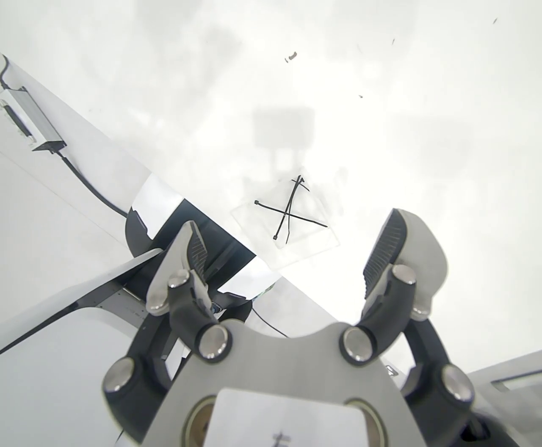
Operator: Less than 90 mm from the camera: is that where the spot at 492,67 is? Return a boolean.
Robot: False
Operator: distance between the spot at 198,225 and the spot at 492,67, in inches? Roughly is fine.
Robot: Approximately 28 in.
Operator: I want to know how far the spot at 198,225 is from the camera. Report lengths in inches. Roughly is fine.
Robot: I'd estimate 25 in.
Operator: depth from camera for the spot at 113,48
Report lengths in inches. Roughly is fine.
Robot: Its depth is about 8 in.
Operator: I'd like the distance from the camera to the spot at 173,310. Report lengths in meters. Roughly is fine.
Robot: The spot at 173,310 sits about 0.07 m away.
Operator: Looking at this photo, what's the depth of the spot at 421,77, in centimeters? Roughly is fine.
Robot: Looks like 17 cm.
